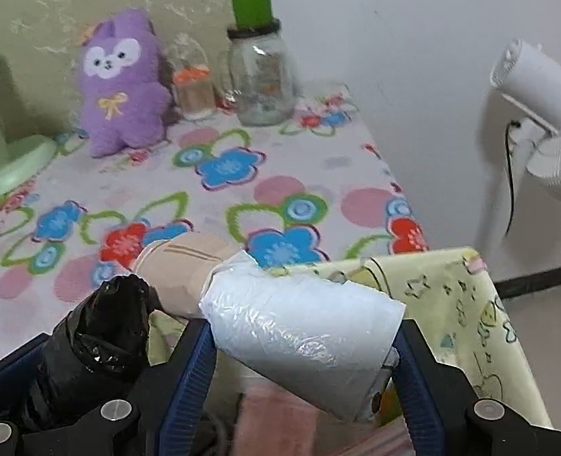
Say how far the spot at pixel (58, 224) is from the spot at pixel (325, 219). [centimeters] Tell me briefly.
Around 31.6 cm.
Guess how far the spot at pixel (53, 353) is from the lens. [centimeters] Tell me briefly.
Depth: 10.6 cm.
How far from the spot at pixel (442, 199) is the spot at pixel (468, 275) in centimeters? Tell me briefly.
Straight line: 70.1 cm.
Say the depth of the spot at pixel (468, 275). [centimeters] Answer in a sentence.
It's roughly 19.9 cm from the lens.
Tell me how far into the scene the spot at pixel (58, 224) sits, measured from the camera. [centimeters] Answer in a sentence.
I'd estimate 45.2 cm.
Which is farther away in this picture, the spot at pixel (325, 219) or the spot at pixel (442, 199)? Tell me briefly.
The spot at pixel (442, 199).
